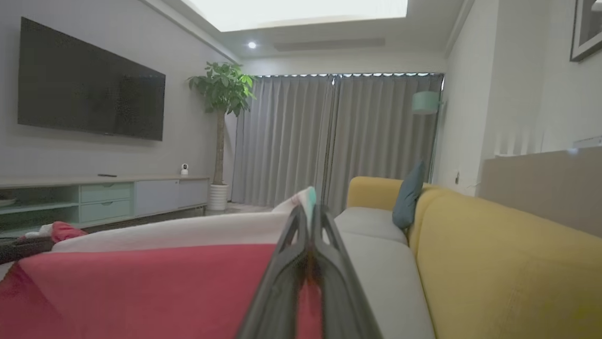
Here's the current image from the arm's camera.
Comparing the spot at (x=552, y=0) and the spot at (x=325, y=74), the smaller distance from the camera belongs to the spot at (x=552, y=0).
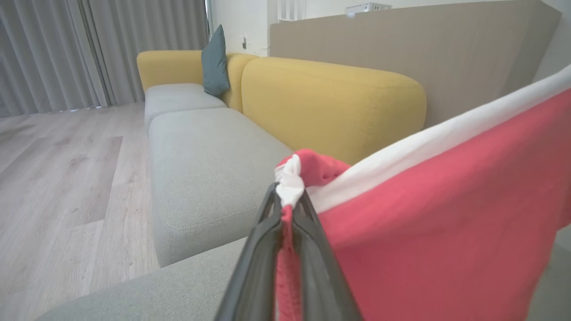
Comparing the spot at (x=47, y=122) and the spot at (x=284, y=67), the smaller distance from the camera belongs to the spot at (x=284, y=67).
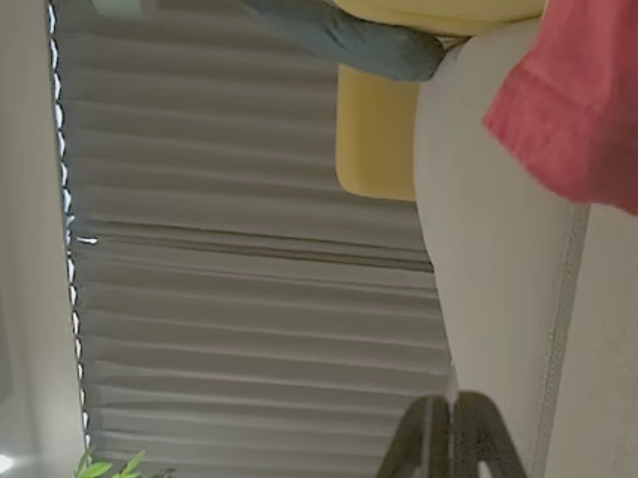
Comparing the spot at (x=392, y=144) and the spot at (x=581, y=413), the smaller distance from the camera belongs to the spot at (x=581, y=413).
